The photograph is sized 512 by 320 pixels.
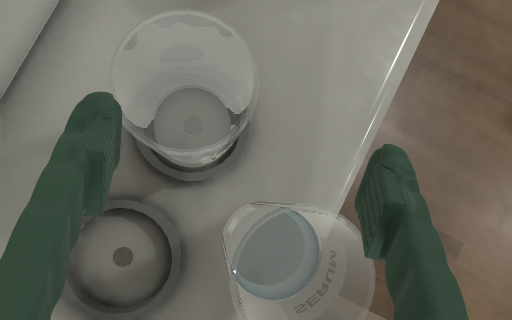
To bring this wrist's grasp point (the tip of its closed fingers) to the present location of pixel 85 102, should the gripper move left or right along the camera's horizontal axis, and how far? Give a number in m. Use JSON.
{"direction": "left", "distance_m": 0.056}

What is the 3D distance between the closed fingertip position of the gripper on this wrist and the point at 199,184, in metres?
0.191

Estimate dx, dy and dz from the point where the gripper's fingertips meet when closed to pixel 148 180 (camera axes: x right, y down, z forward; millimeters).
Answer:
(-84, 18, 180)

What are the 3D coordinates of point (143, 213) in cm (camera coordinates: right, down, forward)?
(-9.1, 4.3, 35.4)

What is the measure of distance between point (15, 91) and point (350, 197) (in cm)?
92.7

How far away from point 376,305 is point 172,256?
0.936 metres

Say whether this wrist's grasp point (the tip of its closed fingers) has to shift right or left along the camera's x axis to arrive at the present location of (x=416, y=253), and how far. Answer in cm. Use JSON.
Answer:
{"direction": "right", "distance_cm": 5.0}

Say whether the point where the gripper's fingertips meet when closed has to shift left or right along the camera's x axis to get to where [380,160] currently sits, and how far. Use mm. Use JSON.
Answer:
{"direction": "right", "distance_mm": 52}

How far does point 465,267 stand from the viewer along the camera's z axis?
1.174 m

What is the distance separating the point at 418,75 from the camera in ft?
3.924

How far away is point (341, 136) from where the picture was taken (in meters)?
0.379

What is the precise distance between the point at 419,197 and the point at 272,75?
24.3 centimetres

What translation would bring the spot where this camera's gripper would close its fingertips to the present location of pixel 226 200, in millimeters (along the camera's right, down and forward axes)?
(-20, 35, 186)

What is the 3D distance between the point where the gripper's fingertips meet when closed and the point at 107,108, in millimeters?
56

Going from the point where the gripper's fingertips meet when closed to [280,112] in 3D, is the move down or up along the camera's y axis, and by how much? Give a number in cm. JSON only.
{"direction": "up", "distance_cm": 3.9}

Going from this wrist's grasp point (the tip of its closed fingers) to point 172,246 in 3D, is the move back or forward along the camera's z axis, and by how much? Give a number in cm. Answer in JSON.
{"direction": "forward", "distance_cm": 16.1}

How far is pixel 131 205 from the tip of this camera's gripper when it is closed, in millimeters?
187

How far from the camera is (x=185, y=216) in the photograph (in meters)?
0.358

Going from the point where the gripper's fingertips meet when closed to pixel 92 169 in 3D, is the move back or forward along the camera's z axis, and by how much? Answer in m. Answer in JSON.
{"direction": "back", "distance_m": 0.041}

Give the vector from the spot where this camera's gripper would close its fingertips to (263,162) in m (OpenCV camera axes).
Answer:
(0.011, 0.004, 0.192)
